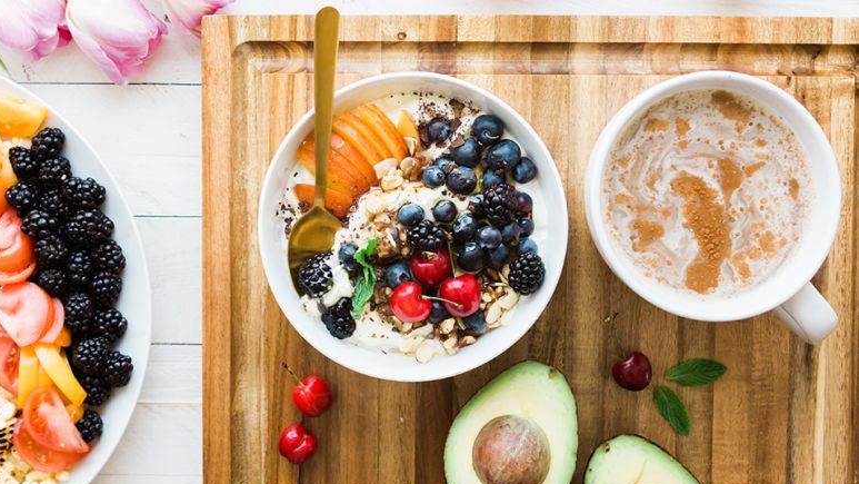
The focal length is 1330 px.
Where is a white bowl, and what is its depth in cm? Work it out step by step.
Pixel: (541, 233)
Edge pixels: (277, 299), (557, 170)
Size in the image = √((557 − 277)² + (299 − 170)²) = 308 px
Physical size ≈ 16.4 cm
Depth = focal length × physical size / size in the image = 1330 × 16.4 / 308 = 70.8 cm
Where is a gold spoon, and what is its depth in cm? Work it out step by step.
Pixel: (318, 217)
Edge pixels: (300, 290), (329, 6)
Size in the image = √((329 − 300)² + (290 − 6)²) = 285 px
Physical size ≈ 14.9 cm
Depth = focal length × physical size / size in the image = 1330 × 14.9 / 285 = 69.5 cm
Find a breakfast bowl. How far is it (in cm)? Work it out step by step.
Pixel: (368, 333)
Edge pixels: (341, 364), (488, 92)
Size in the image = √((488 − 341)² + (364 − 92)²) = 309 px
Physical size ≈ 16.5 cm
Depth = focal length × physical size / size in the image = 1330 × 16.5 / 309 = 71.0 cm
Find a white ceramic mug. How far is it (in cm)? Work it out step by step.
Pixel: (800, 256)
Edge pixels: (633, 98), (833, 327)
Size in the image = √((833 − 633)² + (327 − 98)²) = 304 px
Physical size ≈ 16.0 cm
Depth = focal length × physical size / size in the image = 1330 × 16.0 / 304 = 70.0 cm
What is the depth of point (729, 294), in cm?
71.4
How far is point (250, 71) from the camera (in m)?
0.764
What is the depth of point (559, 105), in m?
0.754
